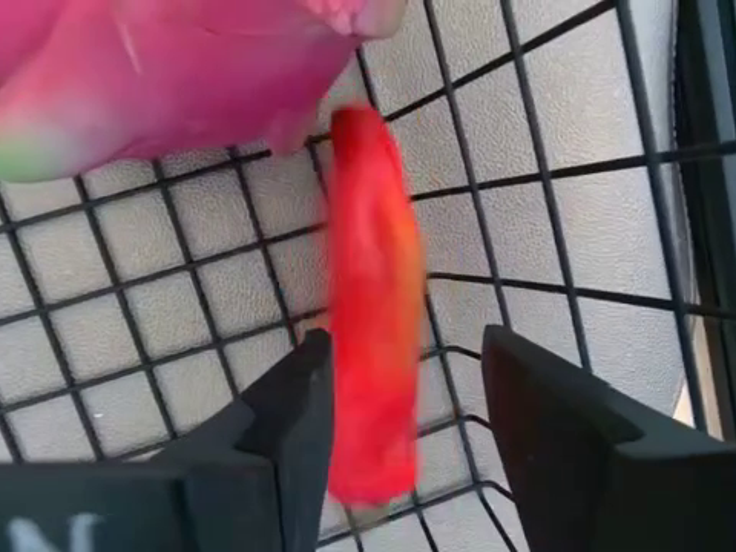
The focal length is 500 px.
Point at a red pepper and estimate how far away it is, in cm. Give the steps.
Pixel: (374, 235)
Opposite edges: (376, 112), (376, 505)
Size in pixels = 505 - 112 = 393 px
Physical size: about 12.2 cm
Depth = focal length * physical size / size in pixels = 500 * 12.2 / 393 = 15.5 cm
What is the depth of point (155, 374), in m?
0.172
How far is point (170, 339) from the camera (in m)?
0.171
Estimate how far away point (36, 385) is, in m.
0.166
